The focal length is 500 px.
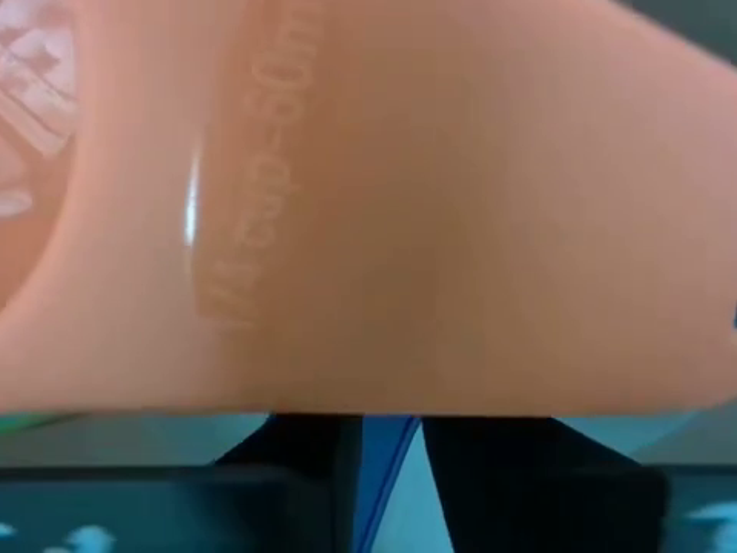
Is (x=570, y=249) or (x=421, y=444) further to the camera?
(x=421, y=444)

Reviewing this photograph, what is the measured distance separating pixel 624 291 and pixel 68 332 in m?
0.077

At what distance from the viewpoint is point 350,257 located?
64 mm

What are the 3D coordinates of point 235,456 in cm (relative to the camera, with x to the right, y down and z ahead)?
(-1.6, 2.2, 6.0)

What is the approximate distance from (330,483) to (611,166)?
54mm

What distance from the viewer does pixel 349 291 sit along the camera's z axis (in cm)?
6.5

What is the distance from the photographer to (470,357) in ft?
0.233

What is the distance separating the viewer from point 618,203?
0.070 metres

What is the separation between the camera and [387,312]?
0.067 metres

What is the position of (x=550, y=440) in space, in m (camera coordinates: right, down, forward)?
(0.023, 0.021, 0.065)

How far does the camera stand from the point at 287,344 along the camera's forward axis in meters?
0.066

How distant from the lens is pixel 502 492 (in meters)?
0.063

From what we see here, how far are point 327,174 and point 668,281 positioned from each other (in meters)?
0.054

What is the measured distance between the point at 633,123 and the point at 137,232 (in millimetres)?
66

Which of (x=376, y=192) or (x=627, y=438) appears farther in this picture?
(x=627, y=438)

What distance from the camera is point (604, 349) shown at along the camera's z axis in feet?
0.248

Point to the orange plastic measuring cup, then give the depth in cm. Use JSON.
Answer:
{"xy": [353, 200], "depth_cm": 6.2}

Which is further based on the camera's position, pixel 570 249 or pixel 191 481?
pixel 570 249
